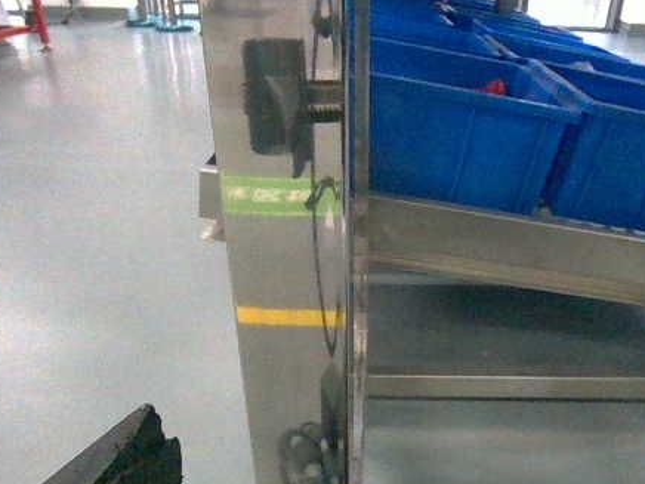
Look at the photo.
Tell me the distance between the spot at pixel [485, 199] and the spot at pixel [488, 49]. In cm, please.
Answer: 58.4 centimeters
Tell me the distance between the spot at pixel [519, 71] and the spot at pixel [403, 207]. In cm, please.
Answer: 43.0 centimeters
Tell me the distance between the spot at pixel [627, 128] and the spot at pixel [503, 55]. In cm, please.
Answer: 46.8 centimeters
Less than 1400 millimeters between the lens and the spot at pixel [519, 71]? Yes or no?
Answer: yes
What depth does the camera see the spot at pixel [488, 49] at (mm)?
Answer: 1311 millimeters
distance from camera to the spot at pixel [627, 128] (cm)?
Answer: 80.6 centimeters
